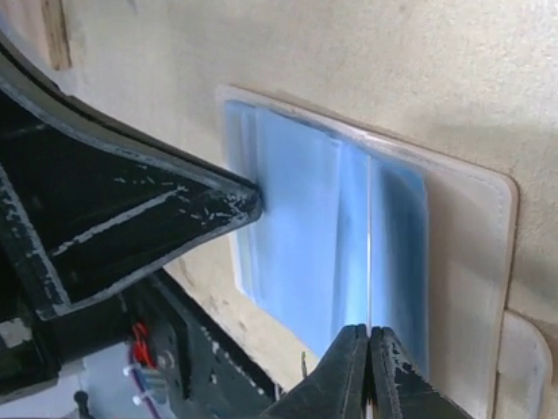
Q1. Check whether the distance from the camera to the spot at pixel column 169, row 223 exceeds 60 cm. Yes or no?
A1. No.

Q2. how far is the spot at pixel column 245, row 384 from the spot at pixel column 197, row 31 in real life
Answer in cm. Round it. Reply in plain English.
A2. Straight line: 20 cm.

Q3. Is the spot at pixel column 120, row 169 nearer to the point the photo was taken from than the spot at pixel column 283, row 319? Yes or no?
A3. Yes.

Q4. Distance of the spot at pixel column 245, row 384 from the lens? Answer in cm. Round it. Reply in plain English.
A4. Around 35 cm.

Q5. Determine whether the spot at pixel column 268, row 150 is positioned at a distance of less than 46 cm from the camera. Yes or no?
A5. Yes.

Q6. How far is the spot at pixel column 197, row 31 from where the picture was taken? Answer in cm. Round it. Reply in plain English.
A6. That's 28 cm.

